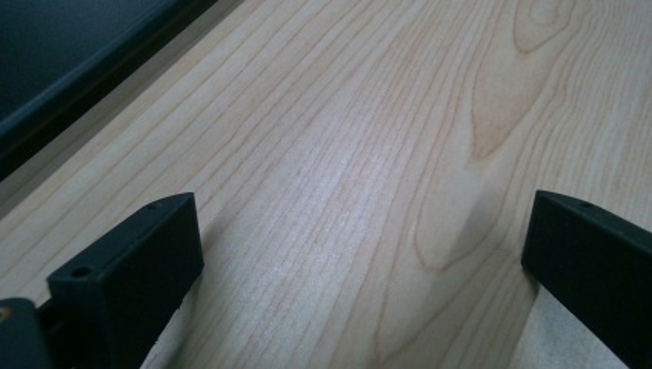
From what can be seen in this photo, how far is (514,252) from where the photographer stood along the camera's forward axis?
0.106 meters

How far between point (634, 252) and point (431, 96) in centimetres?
8.9

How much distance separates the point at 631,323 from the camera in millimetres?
63

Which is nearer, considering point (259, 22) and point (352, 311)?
point (352, 311)

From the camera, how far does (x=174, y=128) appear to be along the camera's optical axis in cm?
12.6

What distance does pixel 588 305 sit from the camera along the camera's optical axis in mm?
71

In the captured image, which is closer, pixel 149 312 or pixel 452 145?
pixel 149 312

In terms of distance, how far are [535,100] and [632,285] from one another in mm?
93

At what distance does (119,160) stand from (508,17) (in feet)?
0.581

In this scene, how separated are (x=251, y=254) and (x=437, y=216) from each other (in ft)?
0.204

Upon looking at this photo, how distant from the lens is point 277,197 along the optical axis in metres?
0.114

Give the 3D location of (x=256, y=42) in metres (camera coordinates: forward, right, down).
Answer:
(0.146, -0.031, -0.063)

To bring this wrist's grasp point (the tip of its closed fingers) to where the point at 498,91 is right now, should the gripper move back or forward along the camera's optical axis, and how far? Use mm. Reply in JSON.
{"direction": "forward", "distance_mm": 21}

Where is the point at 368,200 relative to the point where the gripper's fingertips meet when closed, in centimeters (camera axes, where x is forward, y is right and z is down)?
(0.0, 0.5, -0.2)

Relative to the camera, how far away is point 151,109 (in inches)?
5.09

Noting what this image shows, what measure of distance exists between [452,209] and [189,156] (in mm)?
94

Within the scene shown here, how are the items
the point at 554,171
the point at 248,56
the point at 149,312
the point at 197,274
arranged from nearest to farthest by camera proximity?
the point at 149,312, the point at 197,274, the point at 554,171, the point at 248,56

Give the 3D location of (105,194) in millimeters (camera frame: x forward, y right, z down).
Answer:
(114, -76, 3)

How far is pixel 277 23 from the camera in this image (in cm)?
15.1

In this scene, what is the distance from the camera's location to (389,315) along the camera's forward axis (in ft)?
0.321

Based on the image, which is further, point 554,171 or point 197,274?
point 554,171

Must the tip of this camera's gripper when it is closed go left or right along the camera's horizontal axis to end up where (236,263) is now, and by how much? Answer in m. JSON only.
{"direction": "left", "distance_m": 0.038}

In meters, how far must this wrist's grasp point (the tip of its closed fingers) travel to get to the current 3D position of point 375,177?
0.013

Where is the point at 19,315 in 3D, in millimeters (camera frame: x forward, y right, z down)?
(50, -46, 20)

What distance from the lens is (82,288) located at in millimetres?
54

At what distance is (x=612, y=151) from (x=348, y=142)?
0.098 meters

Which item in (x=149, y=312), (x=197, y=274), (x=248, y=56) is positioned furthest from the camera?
(x=248, y=56)
